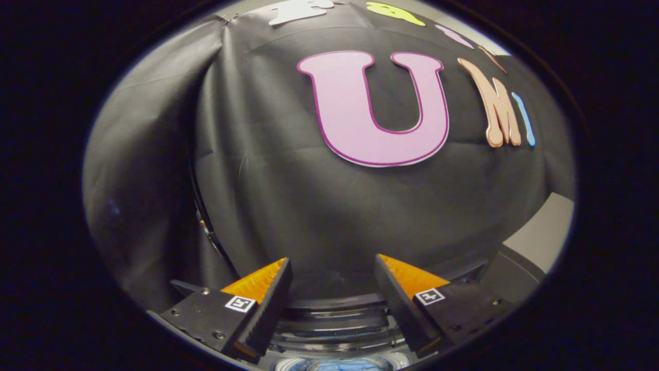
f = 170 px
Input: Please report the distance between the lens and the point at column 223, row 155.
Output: 26.1cm
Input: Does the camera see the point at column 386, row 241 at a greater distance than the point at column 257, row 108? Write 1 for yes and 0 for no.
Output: 1
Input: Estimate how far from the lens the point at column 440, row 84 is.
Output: 23.0cm
